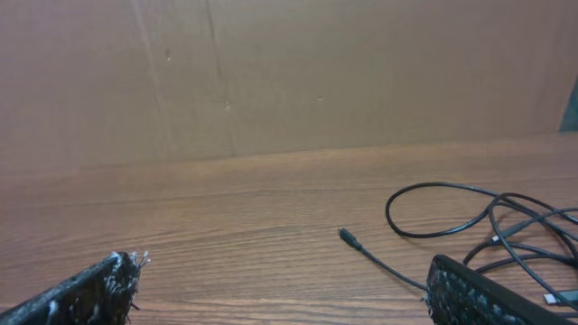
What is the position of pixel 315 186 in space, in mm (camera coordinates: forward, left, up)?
(501, -50, -43)

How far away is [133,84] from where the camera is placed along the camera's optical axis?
60.9 cm

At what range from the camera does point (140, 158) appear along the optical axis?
68.1cm

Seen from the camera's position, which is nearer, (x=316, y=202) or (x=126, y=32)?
(x=316, y=202)

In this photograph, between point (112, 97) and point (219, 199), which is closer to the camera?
point (219, 199)

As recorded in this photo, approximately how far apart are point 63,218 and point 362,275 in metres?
0.50

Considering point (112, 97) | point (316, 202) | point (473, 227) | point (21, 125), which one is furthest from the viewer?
point (21, 125)

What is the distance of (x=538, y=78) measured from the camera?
0.54 metres

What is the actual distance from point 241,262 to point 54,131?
604mm

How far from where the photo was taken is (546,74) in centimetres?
53.9

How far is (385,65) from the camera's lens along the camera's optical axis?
1.822 feet

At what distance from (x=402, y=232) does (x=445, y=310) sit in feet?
0.97

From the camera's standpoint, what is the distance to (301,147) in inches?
25.21

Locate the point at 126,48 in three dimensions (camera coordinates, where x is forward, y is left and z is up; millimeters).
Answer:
(579, 318, 225)

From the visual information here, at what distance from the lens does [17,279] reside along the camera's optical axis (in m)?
0.37

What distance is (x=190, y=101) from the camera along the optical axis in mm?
615

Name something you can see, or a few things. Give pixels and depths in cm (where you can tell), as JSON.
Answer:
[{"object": "brown cardboard wall", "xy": [271, 72], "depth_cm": 57.8}, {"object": "cables", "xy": [442, 184]}]
